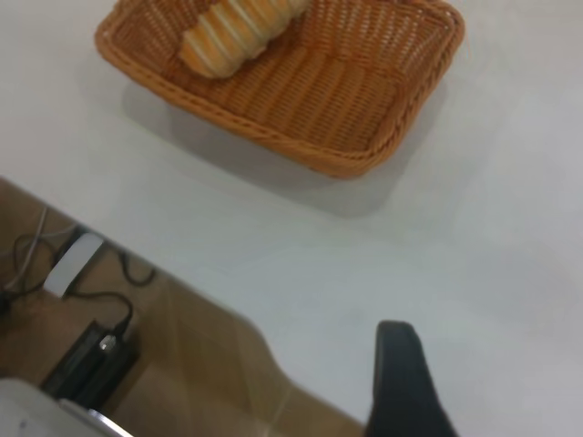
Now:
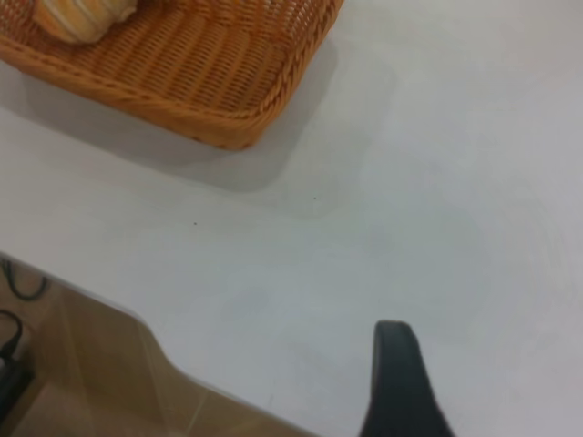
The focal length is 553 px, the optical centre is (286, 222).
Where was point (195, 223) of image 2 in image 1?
[306, 244]
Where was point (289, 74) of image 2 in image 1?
[402, 117]
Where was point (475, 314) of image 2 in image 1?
[569, 352]
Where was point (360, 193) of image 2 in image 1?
[462, 226]
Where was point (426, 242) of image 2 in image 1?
[525, 278]
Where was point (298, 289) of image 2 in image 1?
[397, 313]
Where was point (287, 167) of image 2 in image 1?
[393, 198]
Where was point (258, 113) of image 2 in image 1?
[372, 154]
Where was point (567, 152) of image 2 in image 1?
out of view
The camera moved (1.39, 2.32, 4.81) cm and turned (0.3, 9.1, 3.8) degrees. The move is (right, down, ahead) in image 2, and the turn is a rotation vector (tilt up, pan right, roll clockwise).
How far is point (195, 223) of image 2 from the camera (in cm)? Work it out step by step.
Same point in image 1: (306, 244)
Lens distortion: small
With the camera's turn undone = (306, 244) rotated by (-0.3, -9.1, -3.8) degrees = (219, 249)
Disparity in y = 249 − 223 = 26 px
Pixels from centre = 249 − 222 = 27 px
Depth = (focal length × move down − pixels from centre × move ahead) / disparity = (553 × 2.32 − 27 × 4.81) / 26 = (1282.96 − 129.87) / 26 = 1153.09 / 26 = 44.3 cm
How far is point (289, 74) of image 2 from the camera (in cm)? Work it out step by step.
Same point in image 1: (402, 117)
Lens distortion: small
With the camera's turn undone = (402, 117) rotated by (-0.3, -9.1, -3.8) degrees = (306, 118)
Disparity in y = 118 − 74 = 44 px
Pixels from centre = 118 − 222 = -104 px
Depth = (focal length × move down − pixels from centre × move ahead) / disparity = (553 × 2.32 − (-104) × 4.81) / 44 = (1282.96 − (-500.24)) / 44 = 1783.2 / 44 = 40.5 cm
